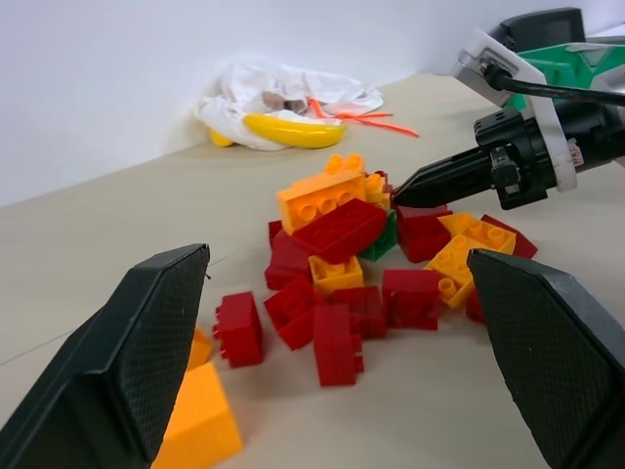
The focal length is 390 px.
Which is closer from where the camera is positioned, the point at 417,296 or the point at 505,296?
the point at 505,296

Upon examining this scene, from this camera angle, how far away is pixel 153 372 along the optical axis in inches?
2.69

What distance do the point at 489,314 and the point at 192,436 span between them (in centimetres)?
14.7

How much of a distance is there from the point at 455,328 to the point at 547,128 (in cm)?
13.1

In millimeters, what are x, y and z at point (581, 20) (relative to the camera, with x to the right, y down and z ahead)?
(713, -574, 1007)

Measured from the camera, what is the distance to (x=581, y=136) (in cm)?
22.5

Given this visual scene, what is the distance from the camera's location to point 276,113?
605 millimetres

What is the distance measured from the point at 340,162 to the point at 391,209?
5.4cm

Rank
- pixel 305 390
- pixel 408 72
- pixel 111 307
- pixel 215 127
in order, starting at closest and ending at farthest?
pixel 111 307 → pixel 305 390 → pixel 215 127 → pixel 408 72

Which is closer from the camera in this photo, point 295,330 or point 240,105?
point 295,330

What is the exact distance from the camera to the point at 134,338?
62 mm

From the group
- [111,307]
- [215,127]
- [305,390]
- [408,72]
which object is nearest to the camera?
[111,307]

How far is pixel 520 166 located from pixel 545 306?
0.640 feet

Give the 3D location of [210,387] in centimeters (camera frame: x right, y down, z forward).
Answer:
(-5.0, 7.4, 18.7)

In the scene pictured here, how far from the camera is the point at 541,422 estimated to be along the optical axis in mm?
71

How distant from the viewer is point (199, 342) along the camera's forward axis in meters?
0.239

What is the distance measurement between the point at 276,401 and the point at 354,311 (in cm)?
6.8

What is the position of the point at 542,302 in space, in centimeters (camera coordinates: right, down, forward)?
(4.3, 1.2, 7.1)

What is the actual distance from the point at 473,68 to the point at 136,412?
0.247 metres

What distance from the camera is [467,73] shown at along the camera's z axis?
235 millimetres

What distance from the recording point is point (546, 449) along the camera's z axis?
0.230 feet

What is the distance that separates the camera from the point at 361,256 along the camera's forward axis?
30.1 cm

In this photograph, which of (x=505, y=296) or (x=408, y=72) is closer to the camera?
(x=505, y=296)
